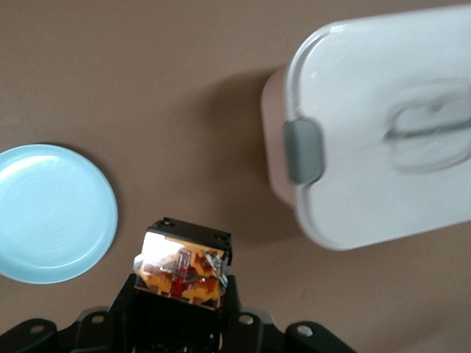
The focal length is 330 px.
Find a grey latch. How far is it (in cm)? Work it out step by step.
Location: (303, 138)
Edges: (300, 119), (309, 183)
Span in pixels = √((309 - 300)² + (183 - 119)²) = 65 px
True span ≈ 6.5 cm
Depth = focal length · true span / span in pixels = 330 · 6.5 / 65 = 33.0 cm
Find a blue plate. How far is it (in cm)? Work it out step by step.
Location: (40, 205)
Edges: (40, 145), (40, 282)
Span in pixels = 282 - 145 = 137 px
True span ≈ 18.5 cm
Depth = focal length · true span / span in pixels = 330 · 18.5 / 137 = 44.6 cm
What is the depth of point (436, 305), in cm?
59.5
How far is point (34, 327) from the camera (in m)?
0.11
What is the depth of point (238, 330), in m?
0.11
